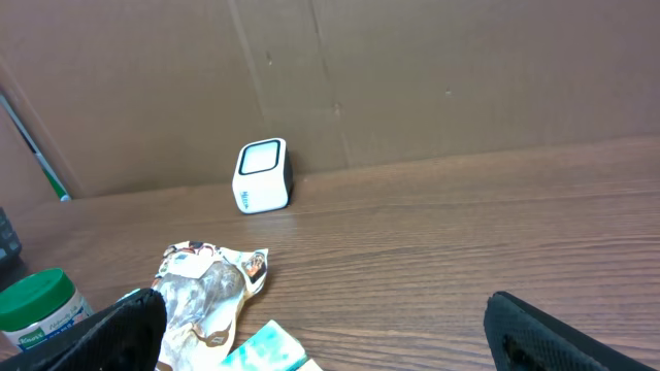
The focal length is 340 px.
Q1. Advance the TCP 40 cm along its approach direction: would it remain short of the green-lidded jar at (44, 305)?
A1. no

Q2. For alignment with the green-lidded jar at (44, 305), what lateral step should the arm take?
A2. left: 28.2 cm

